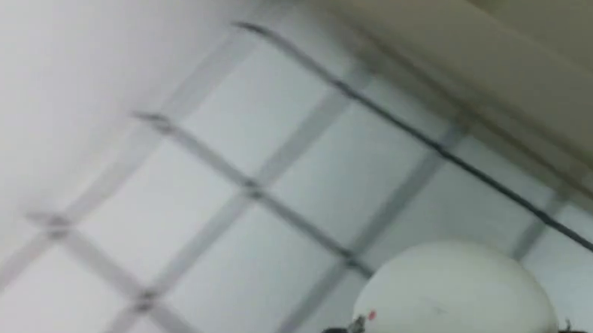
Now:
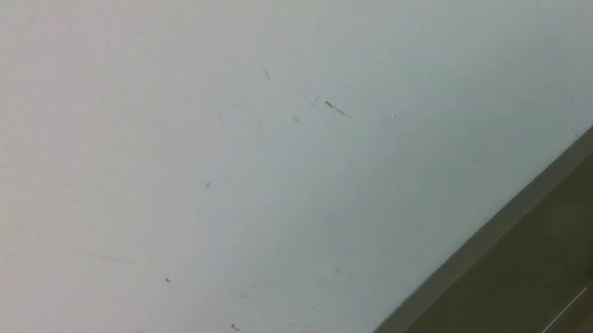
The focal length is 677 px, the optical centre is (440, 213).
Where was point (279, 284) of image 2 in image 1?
out of view
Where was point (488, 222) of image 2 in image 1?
out of view
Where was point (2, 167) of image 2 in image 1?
out of view
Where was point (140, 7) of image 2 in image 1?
out of view
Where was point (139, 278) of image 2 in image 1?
out of view
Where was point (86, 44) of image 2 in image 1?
out of view
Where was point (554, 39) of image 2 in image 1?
out of view
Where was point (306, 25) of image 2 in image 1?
out of view
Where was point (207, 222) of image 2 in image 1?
out of view
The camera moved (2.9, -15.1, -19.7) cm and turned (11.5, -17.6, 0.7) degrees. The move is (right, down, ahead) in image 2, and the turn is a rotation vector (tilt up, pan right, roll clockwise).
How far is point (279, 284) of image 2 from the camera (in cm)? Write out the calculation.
In image 1: out of view, so can't triangulate
Depth by eye ≈ 34.4 cm
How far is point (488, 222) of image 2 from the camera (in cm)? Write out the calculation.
In image 1: out of view, so can't triangulate
Depth by eye ≈ 42.3 cm
